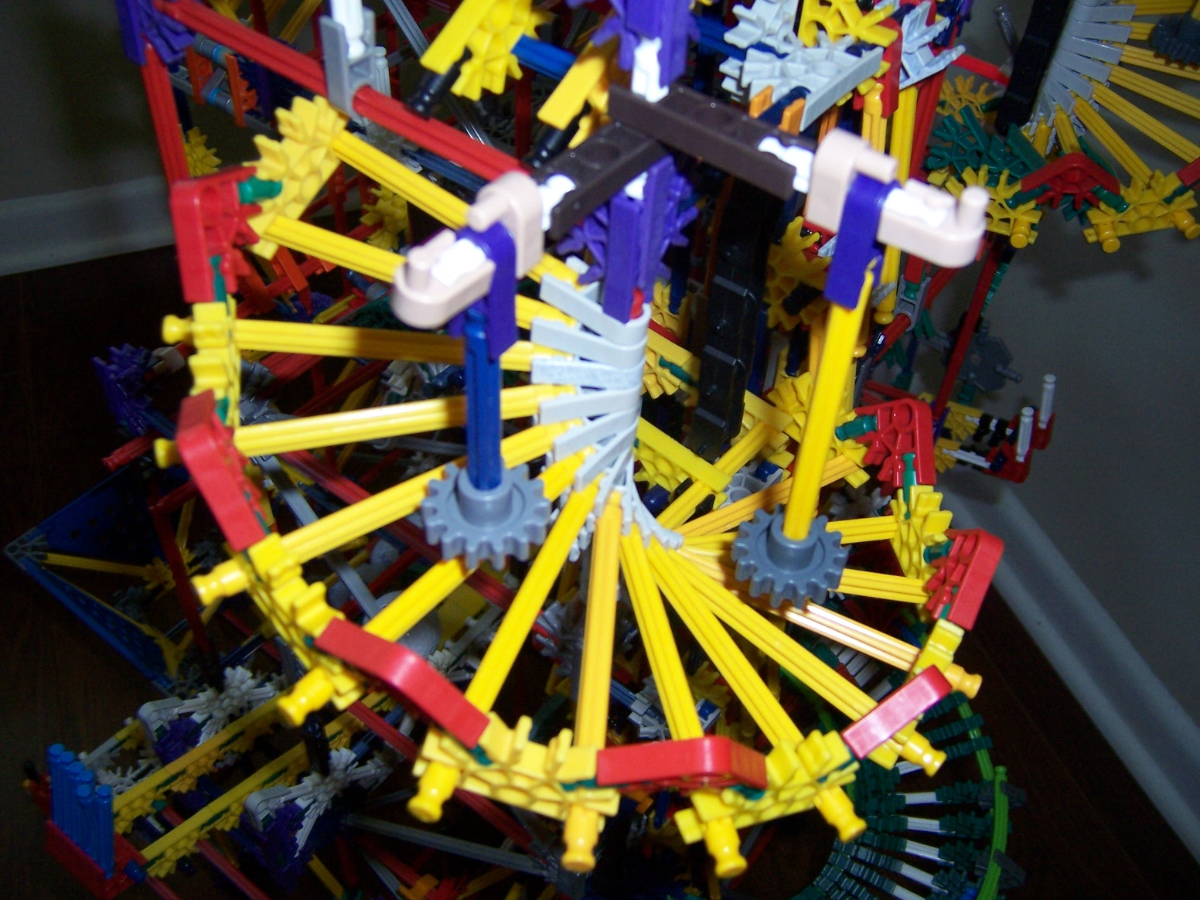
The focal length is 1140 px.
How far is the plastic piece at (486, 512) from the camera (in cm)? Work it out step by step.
Opposite edges: (421, 511), (551, 511)
Physical size ≈ 2.6 cm
Apparent size = 551 - 421 = 130 px
Distance from the camera = focal length · physical size / apparent size = 1140 · 2.6 / 130 = 22.8 cm
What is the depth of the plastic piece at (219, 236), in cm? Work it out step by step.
Opposite edges: (219, 172), (219, 300)
Physical size ≈ 2.6 cm
Apparent size = 300 - 172 = 128 px
Distance from the camera = focal length · physical size / apparent size = 1140 · 2.6 / 128 = 23.2 cm
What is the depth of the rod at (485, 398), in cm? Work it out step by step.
Opposite edges: (478, 307), (482, 490)
Physical size ≈ 3.3 cm
Apparent size = √((482 - 478)² + (490 - 307)²) = 183 px
Distance from the camera = focal length · physical size / apparent size = 1140 · 3.3 / 183 = 20.6 cm
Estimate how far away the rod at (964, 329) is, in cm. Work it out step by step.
Opposite edges: (1000, 240), (934, 418)
Physical size ≈ 9.4 cm
Apparent size = √((1000 - 934)² + (418 - 240)²) = 190 px
Distance from the camera = focal length · physical size / apparent size = 1140 · 9.4 / 190 = 56.4 cm
